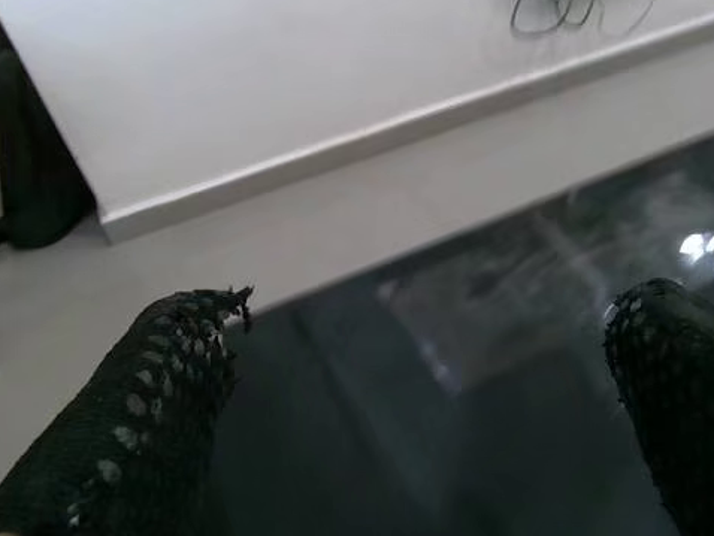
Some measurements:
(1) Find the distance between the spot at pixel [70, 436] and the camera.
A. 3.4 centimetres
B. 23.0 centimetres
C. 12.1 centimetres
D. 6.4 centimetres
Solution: D
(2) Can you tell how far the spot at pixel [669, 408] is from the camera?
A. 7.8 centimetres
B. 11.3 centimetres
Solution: A
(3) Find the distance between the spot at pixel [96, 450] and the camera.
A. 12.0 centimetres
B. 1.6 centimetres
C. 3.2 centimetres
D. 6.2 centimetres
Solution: D
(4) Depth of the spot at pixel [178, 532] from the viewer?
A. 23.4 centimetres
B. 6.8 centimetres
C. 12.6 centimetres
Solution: B
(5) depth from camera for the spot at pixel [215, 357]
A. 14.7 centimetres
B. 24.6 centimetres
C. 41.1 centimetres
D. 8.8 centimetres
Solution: D
